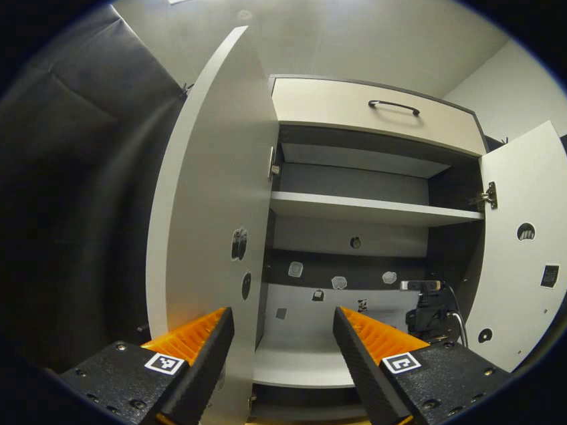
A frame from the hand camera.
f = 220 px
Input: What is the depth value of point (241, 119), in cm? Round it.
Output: 18 cm.
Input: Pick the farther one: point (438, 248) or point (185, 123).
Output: Point (438, 248).
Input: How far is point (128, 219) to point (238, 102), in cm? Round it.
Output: 49 cm.
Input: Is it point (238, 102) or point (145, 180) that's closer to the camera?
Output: Point (238, 102).
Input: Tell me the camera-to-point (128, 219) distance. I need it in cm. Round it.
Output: 46 cm.
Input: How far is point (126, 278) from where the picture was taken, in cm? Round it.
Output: 43 cm.
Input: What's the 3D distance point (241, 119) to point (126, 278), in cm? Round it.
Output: 54 cm.
